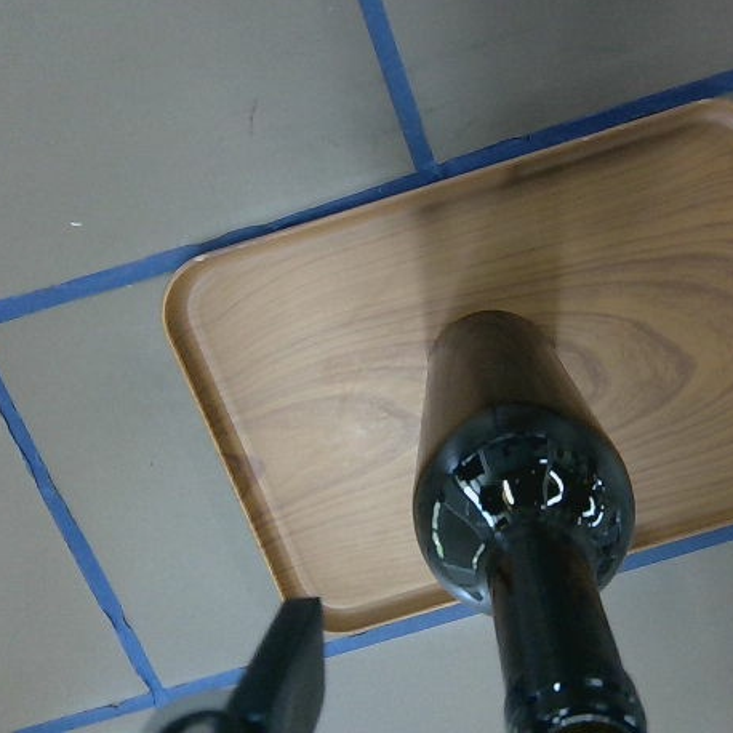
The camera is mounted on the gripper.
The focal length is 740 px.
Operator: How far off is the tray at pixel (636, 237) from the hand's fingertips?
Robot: 9.9 in
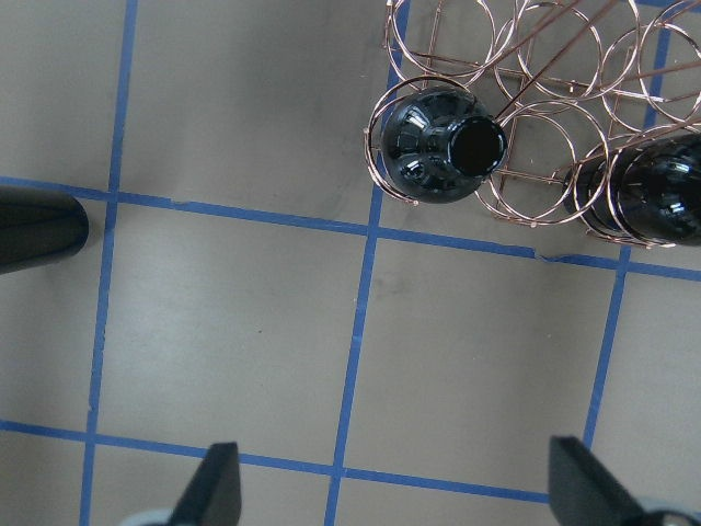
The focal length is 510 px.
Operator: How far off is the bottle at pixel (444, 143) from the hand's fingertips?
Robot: 5.2 in
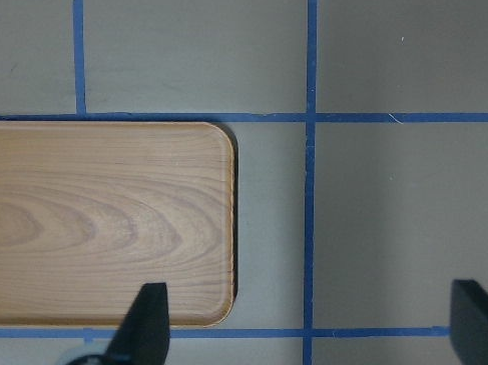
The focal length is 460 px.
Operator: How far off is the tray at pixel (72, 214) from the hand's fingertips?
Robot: 16.1 in
